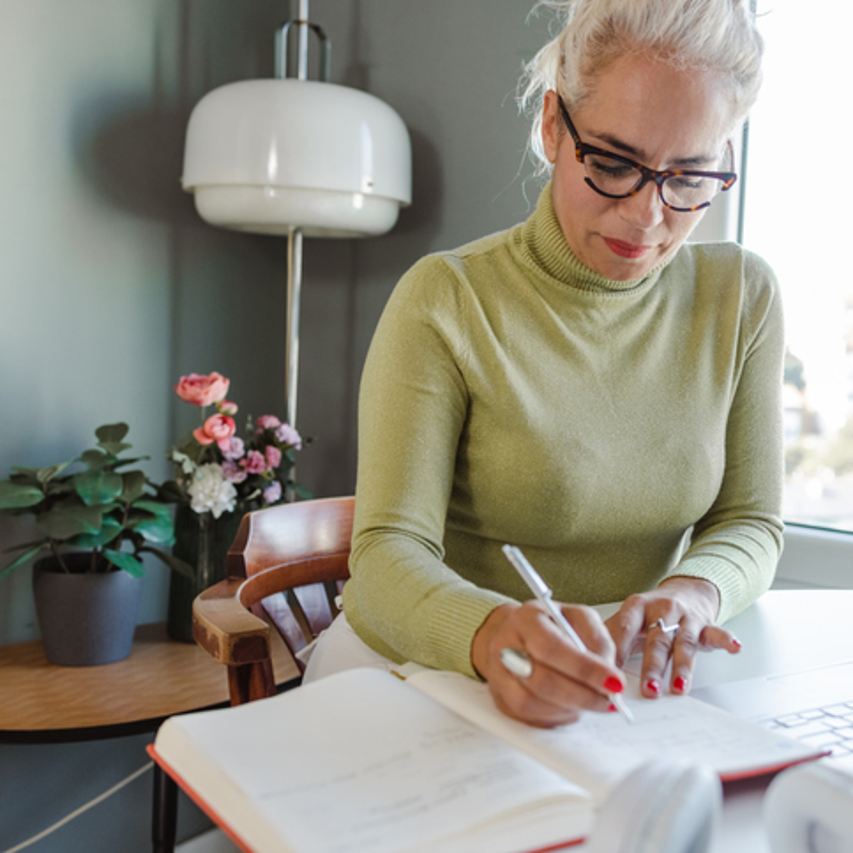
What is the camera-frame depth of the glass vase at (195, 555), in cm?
185.8
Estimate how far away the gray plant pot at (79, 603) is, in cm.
169.3
